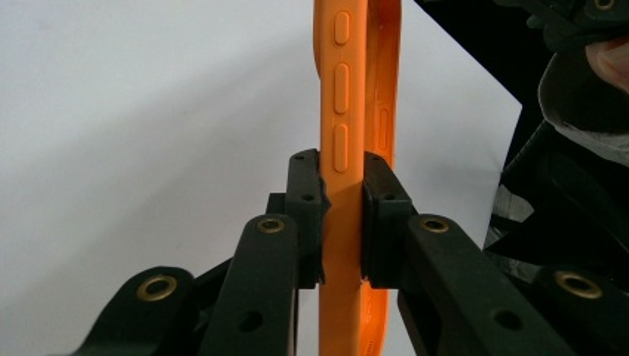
1. Depth of pixel <506, 107> minus depth of pixel <347, 43>?
14.9 inches
2. Which one's further back, pixel <201, 116> or pixel <27, 328>?
pixel <201, 116>
3. depth of pixel <340, 174>
3.5 inches
